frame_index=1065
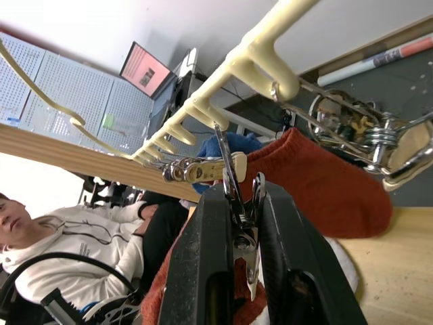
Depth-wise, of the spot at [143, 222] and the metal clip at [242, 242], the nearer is the metal clip at [242, 242].
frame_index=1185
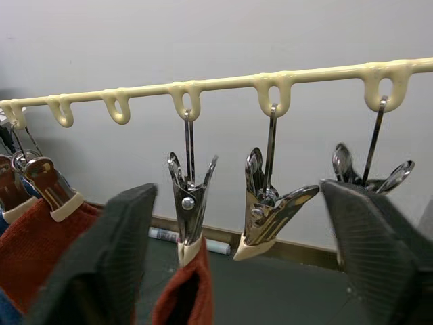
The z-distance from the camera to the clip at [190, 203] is 5.9 inches.
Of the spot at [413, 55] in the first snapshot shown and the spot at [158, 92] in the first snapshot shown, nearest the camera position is the spot at [413, 55] in the first snapshot shown.
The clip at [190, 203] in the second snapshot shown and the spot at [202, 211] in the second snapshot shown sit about 0.4 inches from each other.
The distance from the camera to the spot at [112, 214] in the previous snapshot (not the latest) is 43.0 inches.
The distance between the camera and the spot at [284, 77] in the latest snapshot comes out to 5.0 inches.
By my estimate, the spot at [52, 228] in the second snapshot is 7.0 inches from the camera.
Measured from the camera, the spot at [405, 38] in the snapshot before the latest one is 39.2 inches away.
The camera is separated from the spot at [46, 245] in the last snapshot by 6.9 inches.
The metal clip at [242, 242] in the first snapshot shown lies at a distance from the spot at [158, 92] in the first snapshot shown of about 58.6 inches.
